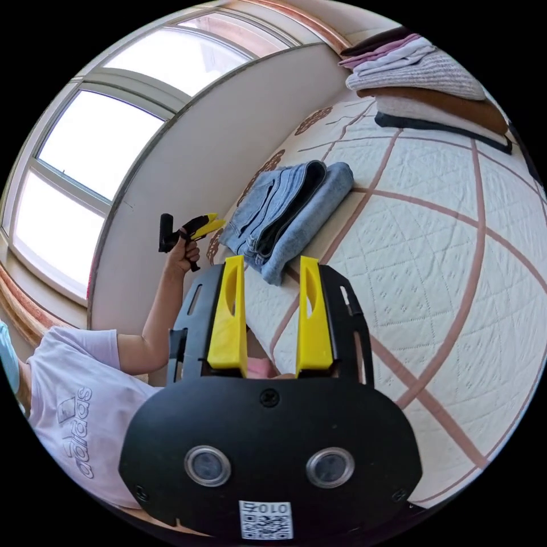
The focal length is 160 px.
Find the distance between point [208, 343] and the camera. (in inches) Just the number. 2.6
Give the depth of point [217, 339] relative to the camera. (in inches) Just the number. 2.6
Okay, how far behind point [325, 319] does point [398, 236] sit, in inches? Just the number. 3.0
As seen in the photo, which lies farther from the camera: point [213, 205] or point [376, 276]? point [213, 205]
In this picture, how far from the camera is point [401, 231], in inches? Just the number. 5.9
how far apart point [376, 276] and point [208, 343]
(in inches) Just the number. 7.0
